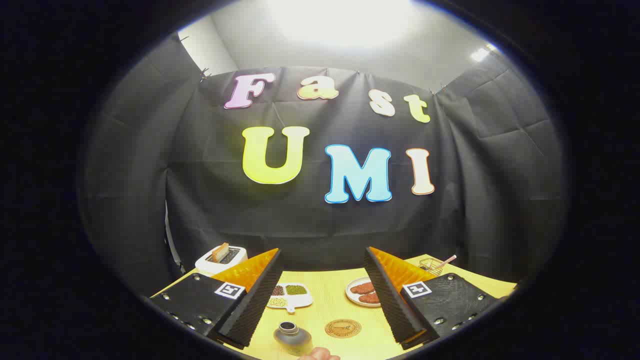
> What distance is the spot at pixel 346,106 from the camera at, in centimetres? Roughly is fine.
I'd say 79 centimetres.
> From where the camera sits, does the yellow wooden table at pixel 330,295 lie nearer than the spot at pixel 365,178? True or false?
True.
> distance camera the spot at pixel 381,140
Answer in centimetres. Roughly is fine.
The camera is 79 centimetres from the spot at pixel 381,140.
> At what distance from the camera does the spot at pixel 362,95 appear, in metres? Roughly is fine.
That's 0.81 metres.
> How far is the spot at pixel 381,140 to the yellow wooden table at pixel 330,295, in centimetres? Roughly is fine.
About 82 centimetres apart.
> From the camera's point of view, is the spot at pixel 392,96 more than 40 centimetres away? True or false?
True.
